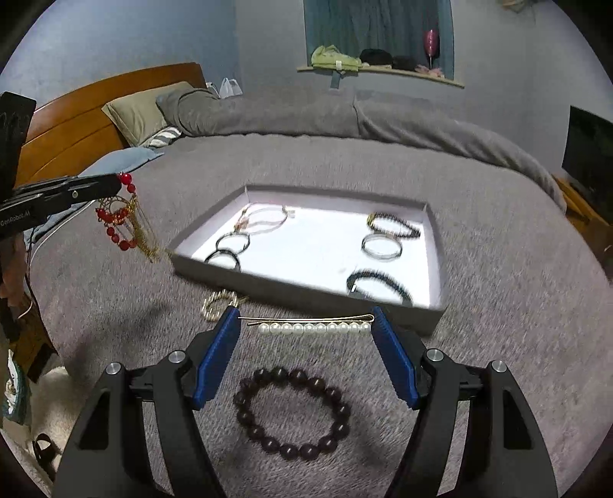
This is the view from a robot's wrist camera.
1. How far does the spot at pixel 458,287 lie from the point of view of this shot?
It's roughly 20.8 centimeters from the lens.
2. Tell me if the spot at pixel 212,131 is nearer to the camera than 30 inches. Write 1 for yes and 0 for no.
0
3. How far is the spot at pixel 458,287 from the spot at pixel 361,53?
245.8 centimeters
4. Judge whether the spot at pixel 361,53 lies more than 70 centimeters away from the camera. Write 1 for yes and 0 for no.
1
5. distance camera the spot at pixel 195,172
The depth is 57.7 centimeters.
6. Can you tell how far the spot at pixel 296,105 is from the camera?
That's 84.2 centimeters.
